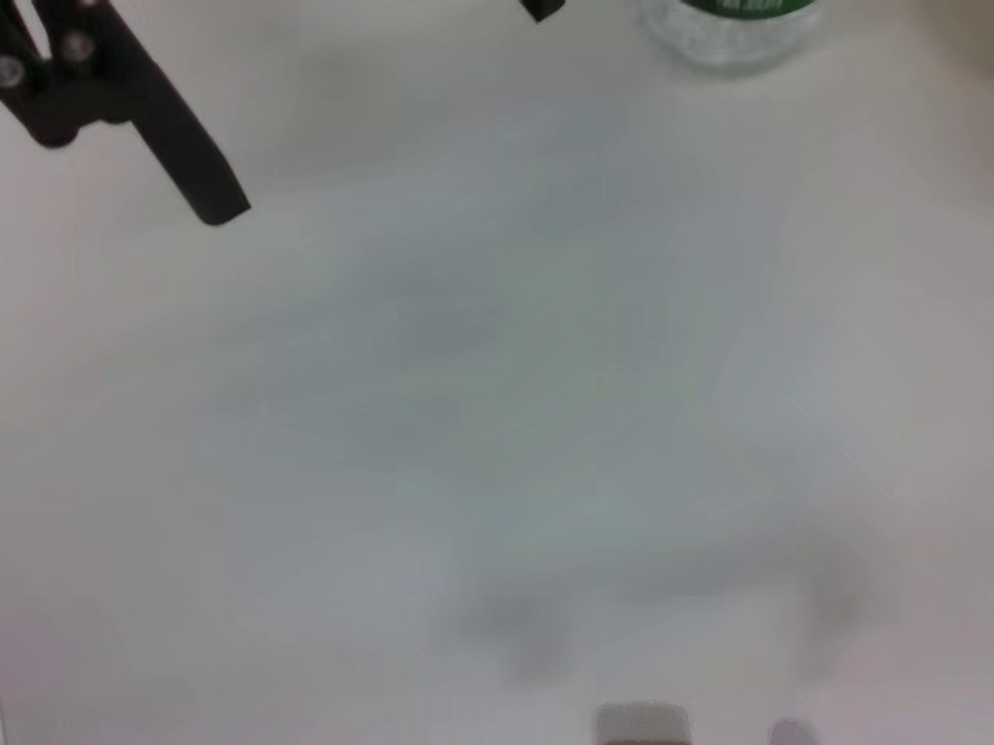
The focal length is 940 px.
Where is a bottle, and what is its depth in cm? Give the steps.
Position in the image: (716, 34)
Opposite edges: (651, 36), (811, 36)
Size in pixels = 811 − 651 = 160 px
Physical size ≈ 4.8 cm
Distance = focal length × physical size ÷ size in pixels = 940 × 4.8 ÷ 160 = 28.2 cm
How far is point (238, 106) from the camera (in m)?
0.29
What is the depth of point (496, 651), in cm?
24.0
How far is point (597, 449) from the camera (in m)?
0.25
